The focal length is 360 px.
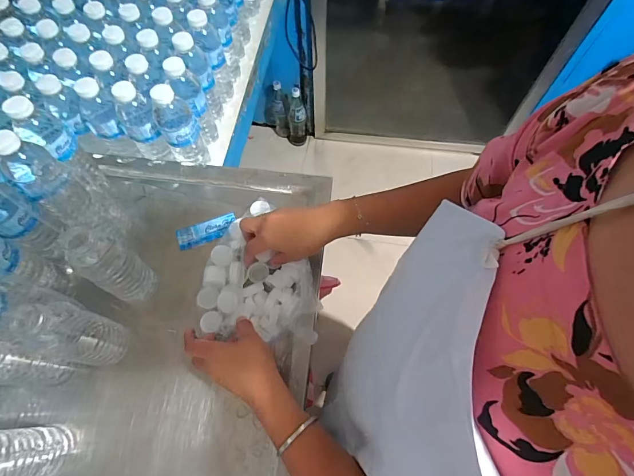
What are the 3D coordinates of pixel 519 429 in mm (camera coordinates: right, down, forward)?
(107, 101, 189)

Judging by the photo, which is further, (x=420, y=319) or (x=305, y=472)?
(x=305, y=472)

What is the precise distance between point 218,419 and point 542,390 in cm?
40.3

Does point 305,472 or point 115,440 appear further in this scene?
point 115,440

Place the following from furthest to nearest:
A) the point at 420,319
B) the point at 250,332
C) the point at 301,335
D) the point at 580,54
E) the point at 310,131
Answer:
the point at 310,131, the point at 580,54, the point at 301,335, the point at 250,332, the point at 420,319

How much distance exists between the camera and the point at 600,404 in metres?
0.163

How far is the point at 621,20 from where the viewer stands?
1.094m

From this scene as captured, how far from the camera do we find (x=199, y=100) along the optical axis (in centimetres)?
59.5

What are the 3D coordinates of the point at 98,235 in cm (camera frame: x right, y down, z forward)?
(-33.4, -0.3, 54.8)

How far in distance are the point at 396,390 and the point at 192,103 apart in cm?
52.4

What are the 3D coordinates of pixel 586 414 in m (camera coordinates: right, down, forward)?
(0.125, 0.081, 0.165)

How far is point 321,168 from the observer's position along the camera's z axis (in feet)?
5.551

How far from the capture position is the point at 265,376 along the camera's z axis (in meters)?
0.381

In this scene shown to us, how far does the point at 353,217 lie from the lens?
0.451 m

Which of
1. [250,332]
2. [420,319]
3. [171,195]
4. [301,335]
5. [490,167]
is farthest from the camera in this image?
[171,195]

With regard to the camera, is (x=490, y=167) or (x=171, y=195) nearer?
(x=490, y=167)

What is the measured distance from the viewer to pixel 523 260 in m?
0.230

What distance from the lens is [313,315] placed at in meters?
0.488

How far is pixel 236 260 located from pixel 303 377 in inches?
7.54

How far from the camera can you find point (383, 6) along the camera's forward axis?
205.8cm

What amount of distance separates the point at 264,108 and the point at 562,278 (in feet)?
5.598

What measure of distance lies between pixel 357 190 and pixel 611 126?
4.821ft

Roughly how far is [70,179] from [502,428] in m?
0.599
